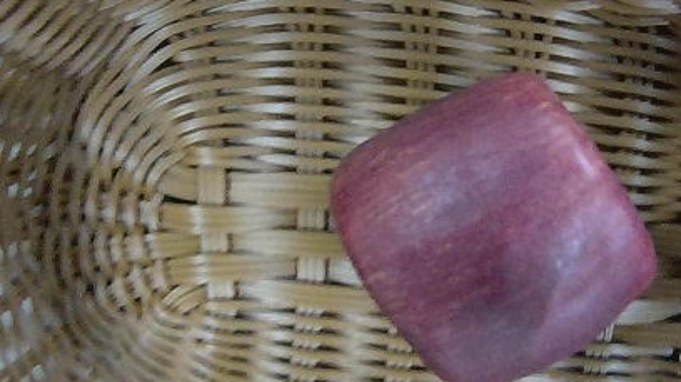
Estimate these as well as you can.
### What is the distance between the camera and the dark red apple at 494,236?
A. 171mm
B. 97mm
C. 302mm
A

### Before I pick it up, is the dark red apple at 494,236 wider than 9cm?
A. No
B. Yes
A

